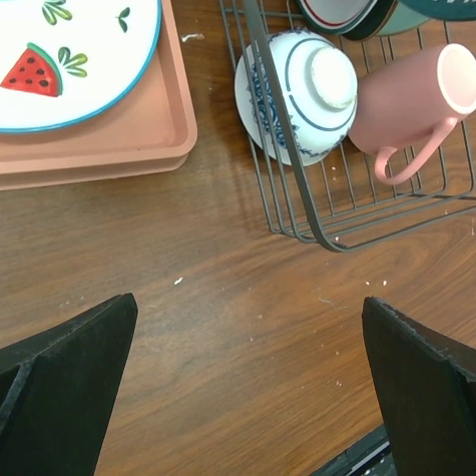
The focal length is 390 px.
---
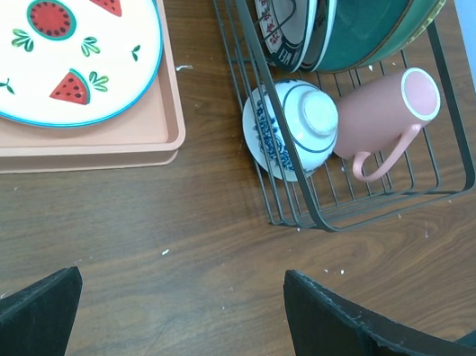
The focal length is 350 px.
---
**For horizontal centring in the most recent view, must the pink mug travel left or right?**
left

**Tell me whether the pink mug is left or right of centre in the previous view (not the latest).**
right

